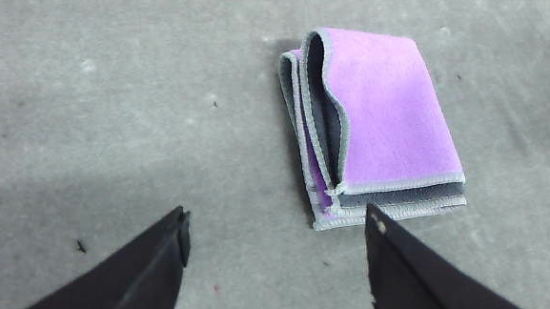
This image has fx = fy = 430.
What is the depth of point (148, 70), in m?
0.28
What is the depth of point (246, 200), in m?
0.27
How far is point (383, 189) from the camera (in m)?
0.27
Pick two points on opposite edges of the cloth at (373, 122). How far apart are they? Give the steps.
Physical span ≈ 10.7 cm
Edges: (296, 140), (439, 107)
Apparent span = √((439 - 296)² + (140 - 107)²) = 147 px
